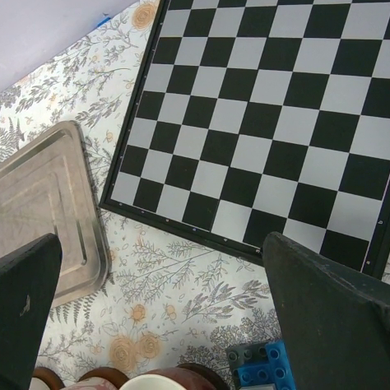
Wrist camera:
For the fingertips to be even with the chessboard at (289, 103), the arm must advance 0.214 m.
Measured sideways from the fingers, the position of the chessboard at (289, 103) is 0.124 m right.
